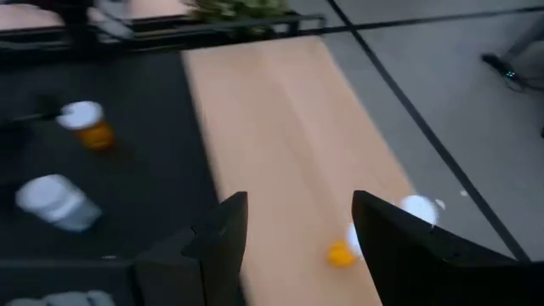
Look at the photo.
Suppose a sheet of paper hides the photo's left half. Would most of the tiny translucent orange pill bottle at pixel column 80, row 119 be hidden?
yes

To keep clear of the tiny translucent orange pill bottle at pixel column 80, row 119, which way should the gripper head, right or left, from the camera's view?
right

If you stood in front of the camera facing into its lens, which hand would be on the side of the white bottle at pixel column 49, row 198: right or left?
right

